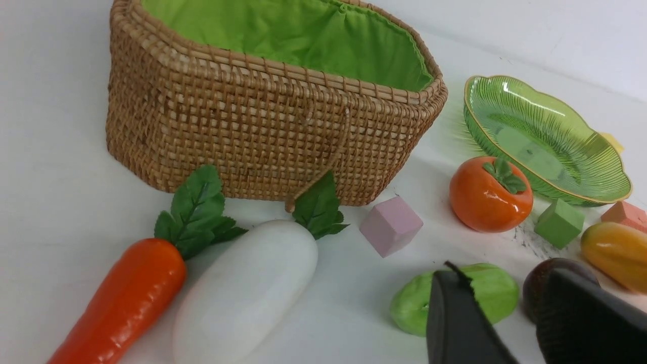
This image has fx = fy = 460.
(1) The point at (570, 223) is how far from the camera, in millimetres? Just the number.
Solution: 470
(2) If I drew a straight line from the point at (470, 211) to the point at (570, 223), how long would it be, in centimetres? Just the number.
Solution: 11.5
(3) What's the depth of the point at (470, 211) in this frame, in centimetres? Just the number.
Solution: 44.2
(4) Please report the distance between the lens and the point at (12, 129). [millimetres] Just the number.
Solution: 344
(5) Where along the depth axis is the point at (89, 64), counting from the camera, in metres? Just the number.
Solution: 0.428
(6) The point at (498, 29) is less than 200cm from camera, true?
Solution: yes
